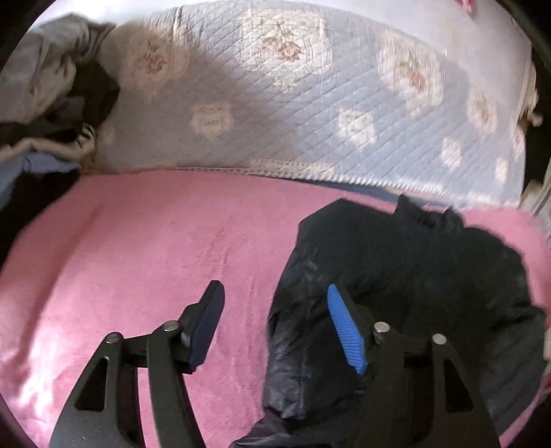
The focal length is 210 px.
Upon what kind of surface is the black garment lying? A pink sheet
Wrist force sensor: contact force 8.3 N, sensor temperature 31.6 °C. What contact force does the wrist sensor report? 8.3 N
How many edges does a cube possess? Twelve edges
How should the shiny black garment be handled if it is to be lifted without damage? It should be grasped gently by a thick fold and lifted slowly, so that the material is not scratched or torn.
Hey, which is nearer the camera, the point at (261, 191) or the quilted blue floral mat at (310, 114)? the point at (261, 191)
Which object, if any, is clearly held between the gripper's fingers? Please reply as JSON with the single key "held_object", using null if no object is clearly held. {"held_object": null}
